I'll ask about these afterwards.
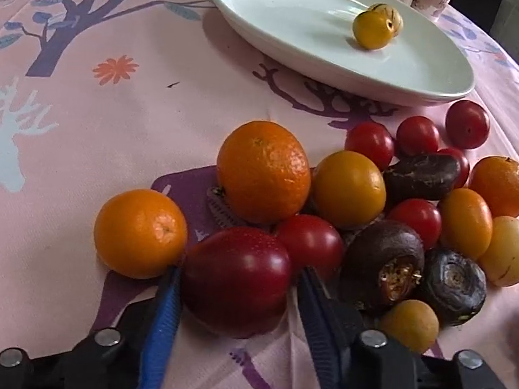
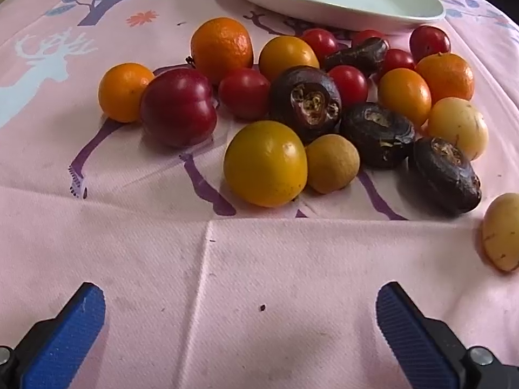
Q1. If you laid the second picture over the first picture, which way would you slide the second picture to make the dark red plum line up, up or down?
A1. Down.

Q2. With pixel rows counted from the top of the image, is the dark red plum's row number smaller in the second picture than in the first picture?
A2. Yes.

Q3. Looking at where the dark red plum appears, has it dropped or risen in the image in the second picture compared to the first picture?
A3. Risen.

